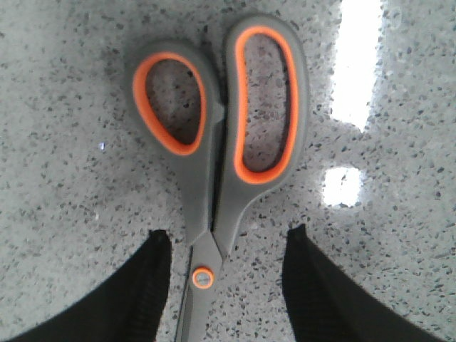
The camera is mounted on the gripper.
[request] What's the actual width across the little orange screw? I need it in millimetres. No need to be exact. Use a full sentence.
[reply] The span of the little orange screw from edge to edge is 11 mm.
